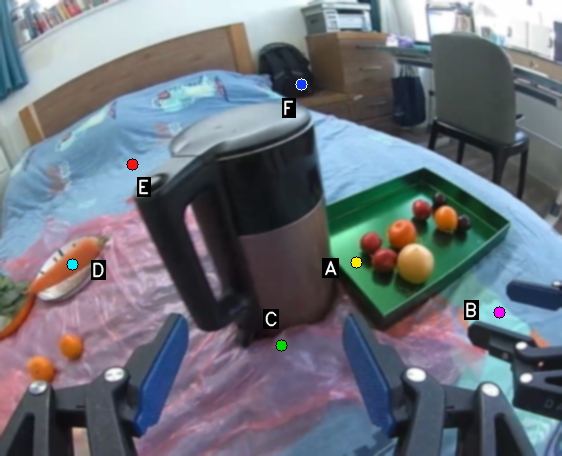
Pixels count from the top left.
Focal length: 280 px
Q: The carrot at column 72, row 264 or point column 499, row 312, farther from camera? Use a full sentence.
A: Ranking the carrot at column 72, row 264 and point column 499, row 312 by depth, the farther comes out as the carrot at column 72, row 264.
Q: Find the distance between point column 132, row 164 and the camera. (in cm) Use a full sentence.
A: The z-distance from the camera to point column 132, row 164 is 91.3 centimeters.
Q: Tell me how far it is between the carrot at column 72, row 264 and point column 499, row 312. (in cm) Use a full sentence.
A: Point column 499, row 312 lies at a distance from the carrot at column 72, row 264 of about 71.2 centimeters.
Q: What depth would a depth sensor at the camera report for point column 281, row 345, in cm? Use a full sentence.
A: The camera depth at point column 281, row 345 is 28.3 centimeters.
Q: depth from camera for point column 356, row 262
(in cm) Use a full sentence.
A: The estimated depth of point column 356, row 262 from the camera is 38.5 centimeters.
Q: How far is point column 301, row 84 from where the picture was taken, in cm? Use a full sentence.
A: From the viewpoint of this photo, point column 301, row 84 is 162.6 centimeters away.
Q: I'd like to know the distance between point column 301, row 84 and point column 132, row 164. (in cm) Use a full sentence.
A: The straight-line distance between point column 301, row 84 and point column 132, row 164 is 119.2 centimeters.
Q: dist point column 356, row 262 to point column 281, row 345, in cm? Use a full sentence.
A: A straight line from point column 356, row 262 to point column 281, row 345 would be 16.6 centimeters long.
